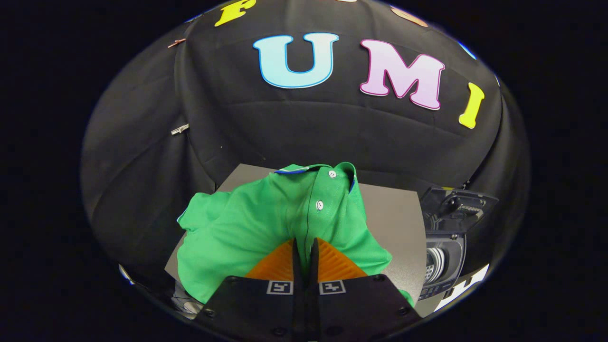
(1) From where this photo was taken, how far away is the grey table at column 394, row 218?
Solution: About 22.1 centimeters.
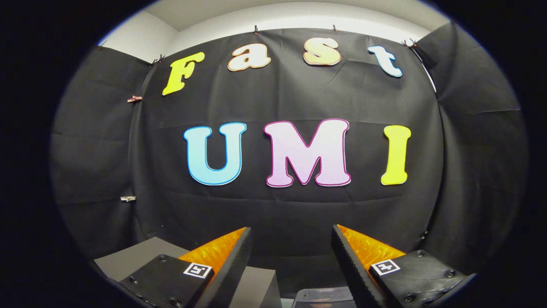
(2) From where this photo was taken, how far away is the black cloth wall at column 287, row 96?
Solution: About 72.3 centimeters.
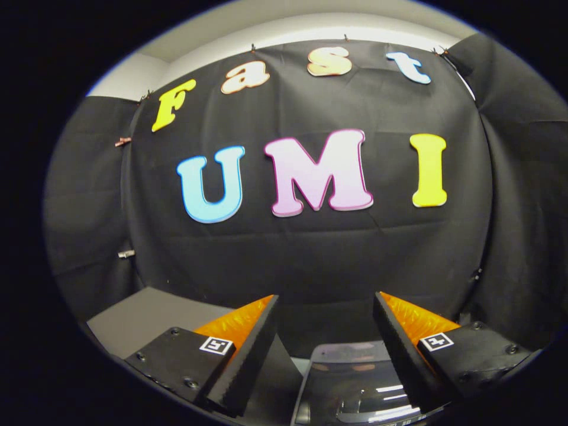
(3) From where this photo was taken, how far away is the point at column 306, row 192?
Solution: About 67.4 centimeters.
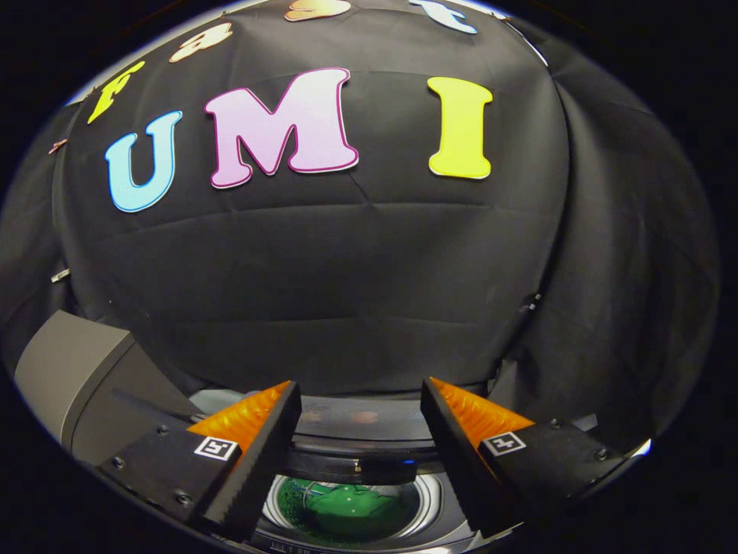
(4) From where this photo was taken, how far away is the booth at column 355, row 268?
Solution: About 62.7 centimeters.
